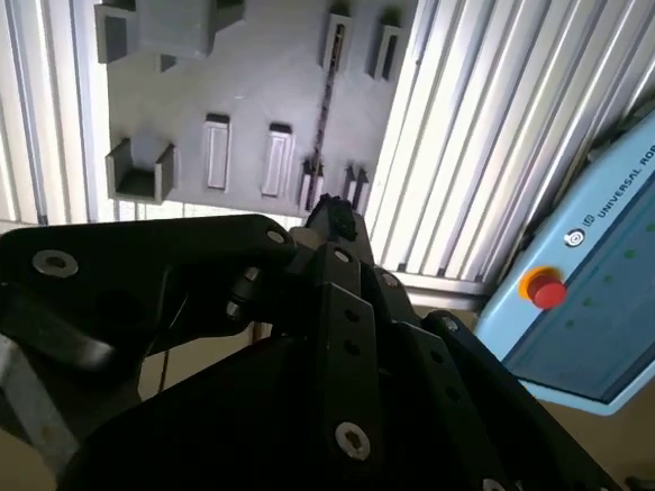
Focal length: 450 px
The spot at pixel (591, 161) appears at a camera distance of 0.357 m.
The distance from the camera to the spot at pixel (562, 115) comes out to 0.356 m.
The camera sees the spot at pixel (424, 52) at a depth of 0.325 m.
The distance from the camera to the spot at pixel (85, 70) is 0.314 m.
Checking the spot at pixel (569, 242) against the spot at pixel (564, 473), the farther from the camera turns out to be the spot at pixel (569, 242).
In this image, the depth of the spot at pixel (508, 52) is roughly 0.328 m.
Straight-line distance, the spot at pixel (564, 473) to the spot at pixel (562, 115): 0.344 m.
